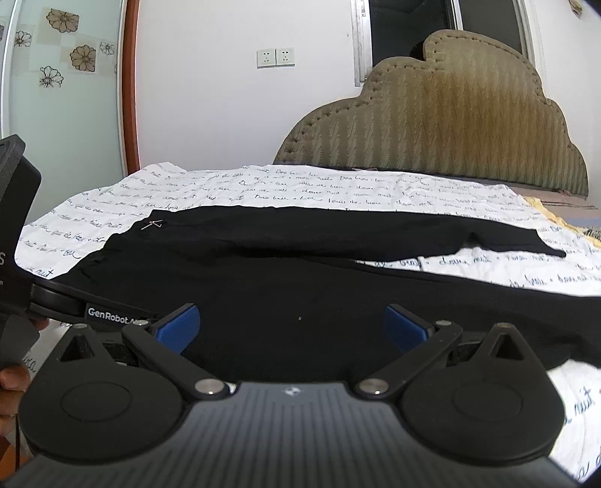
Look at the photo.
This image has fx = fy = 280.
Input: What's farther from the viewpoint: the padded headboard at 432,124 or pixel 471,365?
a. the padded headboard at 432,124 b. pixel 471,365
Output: a
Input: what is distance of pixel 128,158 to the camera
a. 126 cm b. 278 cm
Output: a
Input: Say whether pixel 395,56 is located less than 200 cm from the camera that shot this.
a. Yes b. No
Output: a
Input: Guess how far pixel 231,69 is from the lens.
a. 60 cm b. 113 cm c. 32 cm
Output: b
